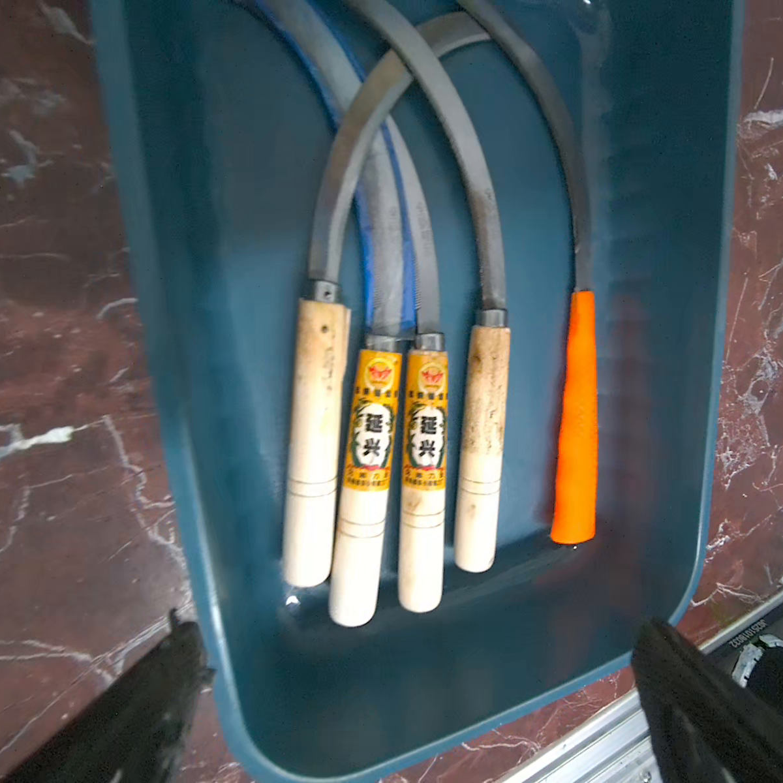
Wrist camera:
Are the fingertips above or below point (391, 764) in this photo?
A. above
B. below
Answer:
A.
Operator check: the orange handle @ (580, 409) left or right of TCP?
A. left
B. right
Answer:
B.
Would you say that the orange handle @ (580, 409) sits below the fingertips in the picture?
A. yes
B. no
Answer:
B.
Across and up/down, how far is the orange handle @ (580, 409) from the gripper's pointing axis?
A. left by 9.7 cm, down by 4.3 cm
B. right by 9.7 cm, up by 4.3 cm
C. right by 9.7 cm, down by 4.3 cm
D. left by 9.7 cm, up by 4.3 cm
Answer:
C.
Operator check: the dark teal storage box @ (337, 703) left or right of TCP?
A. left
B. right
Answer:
A.
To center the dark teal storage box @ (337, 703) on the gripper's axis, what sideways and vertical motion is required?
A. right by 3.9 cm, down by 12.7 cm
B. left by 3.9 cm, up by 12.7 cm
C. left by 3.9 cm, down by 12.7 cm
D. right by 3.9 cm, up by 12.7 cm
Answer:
C.
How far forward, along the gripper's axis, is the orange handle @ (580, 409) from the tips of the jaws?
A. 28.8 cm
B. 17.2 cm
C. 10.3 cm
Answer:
B.
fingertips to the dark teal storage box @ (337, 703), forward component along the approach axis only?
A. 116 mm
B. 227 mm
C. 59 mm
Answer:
C.
